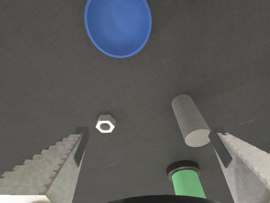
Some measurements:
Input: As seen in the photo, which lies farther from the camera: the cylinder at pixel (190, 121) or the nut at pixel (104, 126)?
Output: the nut
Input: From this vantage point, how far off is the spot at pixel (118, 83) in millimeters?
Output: 231 millimetres
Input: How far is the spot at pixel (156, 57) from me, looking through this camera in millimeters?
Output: 205 millimetres
